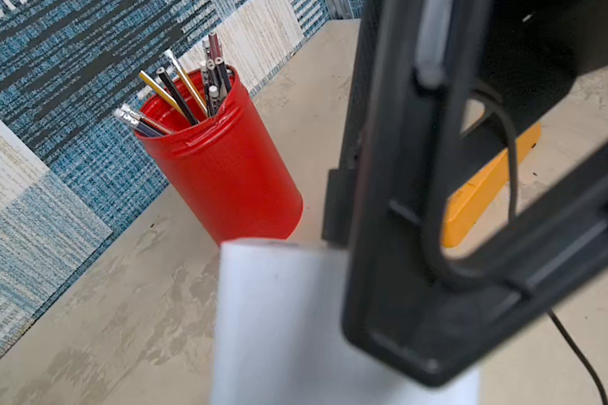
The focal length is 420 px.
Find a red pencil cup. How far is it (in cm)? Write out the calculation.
Pixel: (219, 160)
Edge pixels: (176, 189), (271, 140)
Apparent size = sqrt((271 - 176)**2 + (189 - 140)**2) = 107 px
Physical size ~ 9.6 cm
Depth = focal length * physical size / apparent size = 420 * 9.6 / 107 = 37.7 cm
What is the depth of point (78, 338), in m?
0.442
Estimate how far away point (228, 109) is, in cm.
35.3
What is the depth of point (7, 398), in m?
0.417
